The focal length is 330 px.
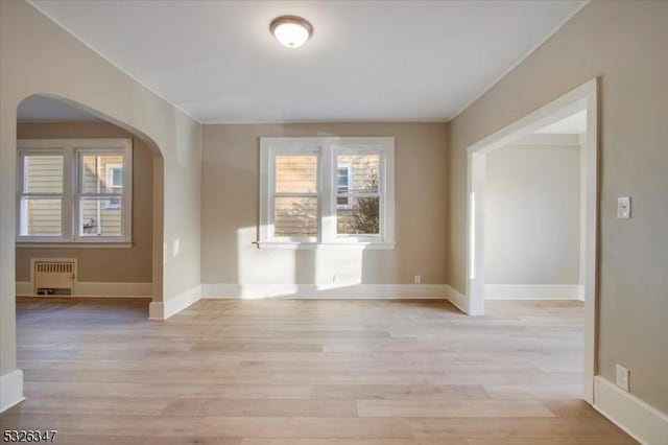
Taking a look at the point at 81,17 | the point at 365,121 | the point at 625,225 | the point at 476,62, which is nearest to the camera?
the point at 625,225

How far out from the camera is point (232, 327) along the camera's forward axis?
3398 millimetres

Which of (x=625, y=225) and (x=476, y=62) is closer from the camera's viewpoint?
(x=625, y=225)

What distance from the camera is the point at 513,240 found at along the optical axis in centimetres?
472

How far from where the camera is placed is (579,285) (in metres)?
4.67

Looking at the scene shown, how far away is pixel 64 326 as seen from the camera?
11.2 ft

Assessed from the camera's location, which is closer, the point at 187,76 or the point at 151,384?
the point at 151,384

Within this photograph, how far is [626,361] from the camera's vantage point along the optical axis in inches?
68.9

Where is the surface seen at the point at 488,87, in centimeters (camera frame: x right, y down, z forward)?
(159, -138, 333)

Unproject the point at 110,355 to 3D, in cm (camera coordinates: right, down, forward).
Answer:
(-185, 110, 269)

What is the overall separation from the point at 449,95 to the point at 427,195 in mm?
1433

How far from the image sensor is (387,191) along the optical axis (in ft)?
15.1

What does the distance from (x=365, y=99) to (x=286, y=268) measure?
2484 millimetres

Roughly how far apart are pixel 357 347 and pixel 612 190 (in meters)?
2.15

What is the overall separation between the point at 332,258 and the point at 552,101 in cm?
311

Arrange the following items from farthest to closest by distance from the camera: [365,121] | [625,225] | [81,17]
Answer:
[365,121] → [81,17] → [625,225]

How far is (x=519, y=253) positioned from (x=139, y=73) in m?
5.15

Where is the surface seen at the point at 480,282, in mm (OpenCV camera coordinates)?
(1754, 718, 3893)

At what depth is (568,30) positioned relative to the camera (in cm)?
218

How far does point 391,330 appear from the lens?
3312mm

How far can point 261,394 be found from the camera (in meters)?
2.11

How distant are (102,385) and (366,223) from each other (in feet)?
11.2

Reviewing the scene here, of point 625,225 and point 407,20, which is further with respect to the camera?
point 407,20
